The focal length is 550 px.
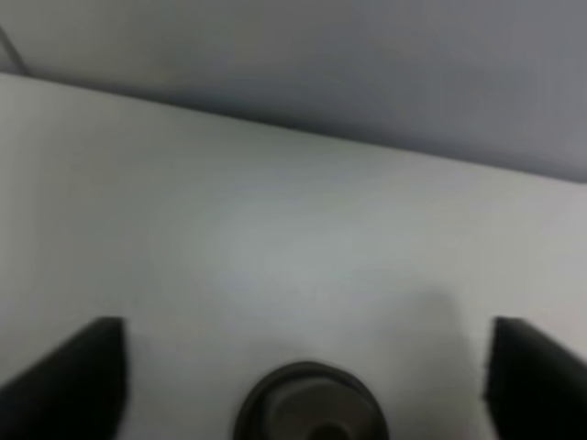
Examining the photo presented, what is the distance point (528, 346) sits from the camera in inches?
4.06

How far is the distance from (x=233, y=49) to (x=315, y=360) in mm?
85

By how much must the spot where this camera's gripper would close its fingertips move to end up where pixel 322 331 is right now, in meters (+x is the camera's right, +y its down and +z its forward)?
(0.003, -0.004, 0.018)

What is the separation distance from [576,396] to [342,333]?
0.06 meters

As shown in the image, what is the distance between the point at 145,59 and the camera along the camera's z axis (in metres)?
0.16

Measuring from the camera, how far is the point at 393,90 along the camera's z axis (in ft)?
0.52

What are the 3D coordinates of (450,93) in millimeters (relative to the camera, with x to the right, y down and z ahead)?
(45, -36, 156)

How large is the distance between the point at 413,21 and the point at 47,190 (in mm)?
102

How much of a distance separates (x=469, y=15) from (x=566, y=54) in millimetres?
29

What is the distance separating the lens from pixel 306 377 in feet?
0.42

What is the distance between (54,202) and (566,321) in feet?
0.45

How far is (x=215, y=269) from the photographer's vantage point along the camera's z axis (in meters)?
0.14

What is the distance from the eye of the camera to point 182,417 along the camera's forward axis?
0.420 ft

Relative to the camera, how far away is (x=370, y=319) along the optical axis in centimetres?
14.0

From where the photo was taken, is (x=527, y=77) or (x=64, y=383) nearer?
(x=64, y=383)

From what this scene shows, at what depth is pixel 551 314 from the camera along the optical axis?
14.5cm

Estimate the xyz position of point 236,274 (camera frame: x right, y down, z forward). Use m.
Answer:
(-0.014, 0.013, 0.141)

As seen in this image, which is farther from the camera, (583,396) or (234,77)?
(234,77)

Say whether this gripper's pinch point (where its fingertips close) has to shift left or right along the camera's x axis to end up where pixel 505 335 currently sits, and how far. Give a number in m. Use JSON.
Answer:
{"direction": "right", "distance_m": 0.037}

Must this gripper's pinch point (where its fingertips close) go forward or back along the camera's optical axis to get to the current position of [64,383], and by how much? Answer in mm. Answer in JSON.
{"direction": "back", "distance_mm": 31}

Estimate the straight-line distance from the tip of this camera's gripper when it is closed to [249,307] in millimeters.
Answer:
26

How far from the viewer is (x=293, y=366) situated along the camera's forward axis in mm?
131

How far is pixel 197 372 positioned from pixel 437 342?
0.195 ft

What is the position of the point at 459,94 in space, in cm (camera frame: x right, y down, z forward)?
(4.7, -3.6, 15.6)

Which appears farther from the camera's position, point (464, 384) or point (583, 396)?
point (464, 384)
